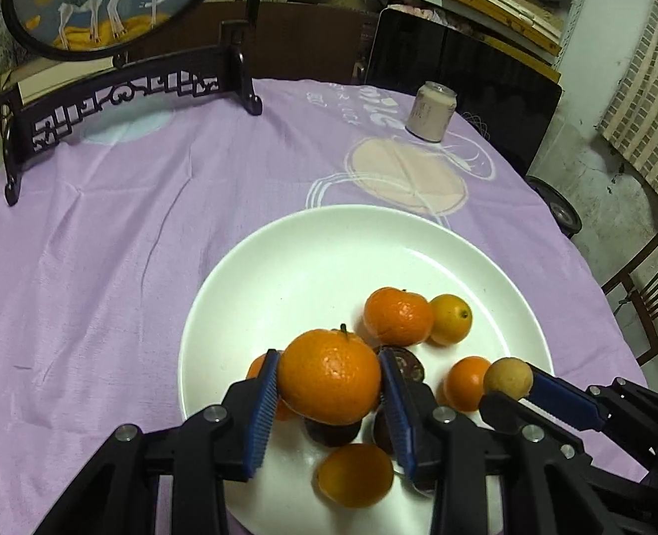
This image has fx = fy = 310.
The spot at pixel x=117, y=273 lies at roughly 19.2 cm from the camera.
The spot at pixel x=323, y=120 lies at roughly 41.0 cm from the camera.
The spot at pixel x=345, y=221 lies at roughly 23.7 cm from the camera.
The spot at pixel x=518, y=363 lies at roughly 11.9 cm from the camera.
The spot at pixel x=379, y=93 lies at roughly 53.9 cm from the camera.
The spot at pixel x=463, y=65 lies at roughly 89.9 cm from the camera.
